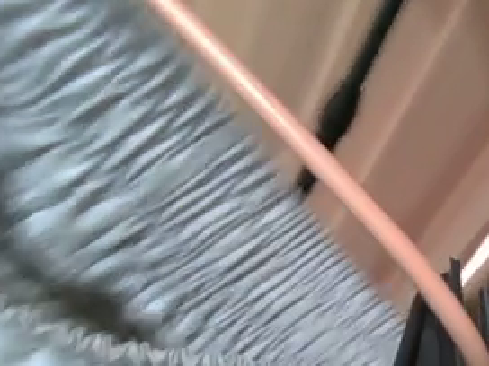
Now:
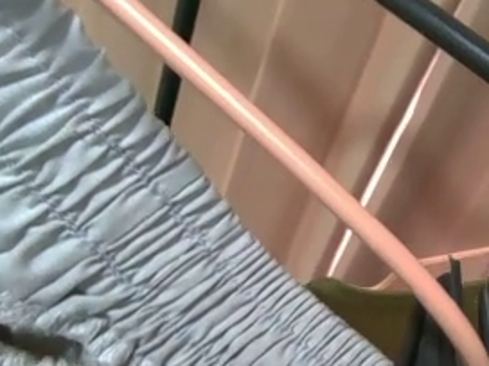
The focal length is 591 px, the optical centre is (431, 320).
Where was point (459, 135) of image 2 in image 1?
out of view
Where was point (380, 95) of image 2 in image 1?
out of view
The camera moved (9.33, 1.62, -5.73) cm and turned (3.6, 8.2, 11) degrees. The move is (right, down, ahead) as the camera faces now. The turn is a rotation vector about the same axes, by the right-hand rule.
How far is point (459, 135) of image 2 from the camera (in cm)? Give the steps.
In image 1: out of view, so can't triangulate
Estimated depth ≈ 66.7 cm
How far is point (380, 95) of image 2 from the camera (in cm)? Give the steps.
In image 1: out of view, so can't triangulate
Estimated depth ≈ 69.0 cm
